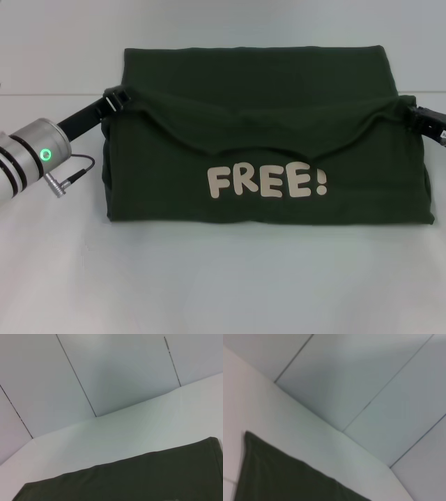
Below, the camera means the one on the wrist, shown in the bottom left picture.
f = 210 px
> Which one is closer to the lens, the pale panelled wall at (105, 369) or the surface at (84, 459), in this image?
The surface at (84, 459).
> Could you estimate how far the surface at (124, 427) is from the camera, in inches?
28.9 inches.
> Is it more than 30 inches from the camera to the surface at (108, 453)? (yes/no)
No.
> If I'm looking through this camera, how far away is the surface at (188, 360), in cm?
82.5 centimeters.
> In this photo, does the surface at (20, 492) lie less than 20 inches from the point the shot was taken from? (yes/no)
No.
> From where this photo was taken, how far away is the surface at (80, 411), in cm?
101.0 centimeters.
